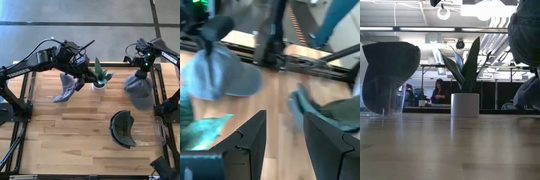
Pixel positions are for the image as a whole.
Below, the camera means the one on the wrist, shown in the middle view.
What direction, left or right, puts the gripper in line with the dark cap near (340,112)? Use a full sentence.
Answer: From the hand's current position, the dark cap near (340,112) is to the right.
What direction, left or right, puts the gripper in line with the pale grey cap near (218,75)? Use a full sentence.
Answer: From the hand's current position, the pale grey cap near (218,75) is to the left.
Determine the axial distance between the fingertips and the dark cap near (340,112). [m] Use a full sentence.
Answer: The forward distance from the fingertips along the gripper's axis to the dark cap near (340,112) is 0.290 meters.
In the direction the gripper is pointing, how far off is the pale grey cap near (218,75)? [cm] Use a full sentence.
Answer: The fingertips would draw even with the pale grey cap near (218,75) after a forward move of 31.9 centimeters.
